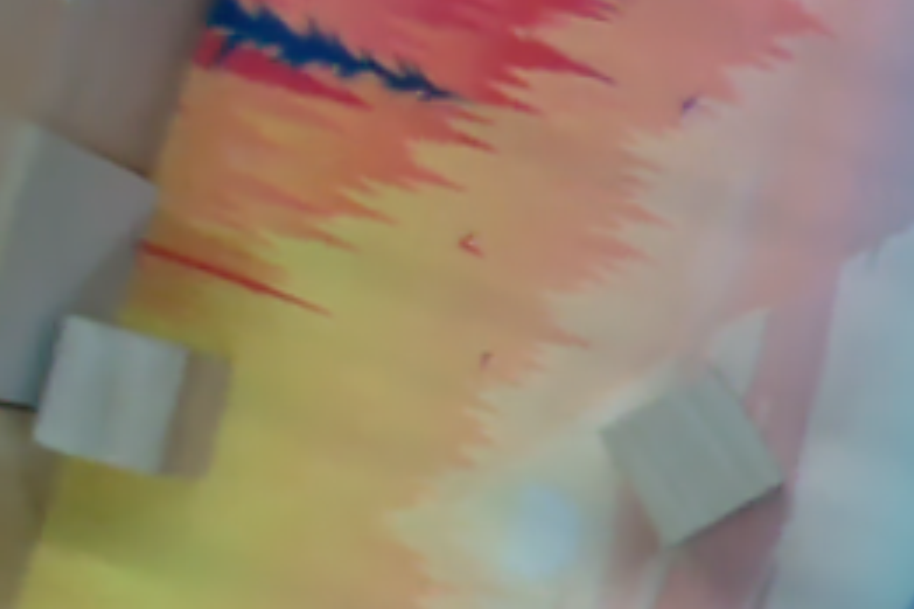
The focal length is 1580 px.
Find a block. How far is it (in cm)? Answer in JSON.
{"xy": [688, 446], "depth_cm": 34.5}
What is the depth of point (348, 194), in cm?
38.0
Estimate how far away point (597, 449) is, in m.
0.38
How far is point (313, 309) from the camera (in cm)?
38.1
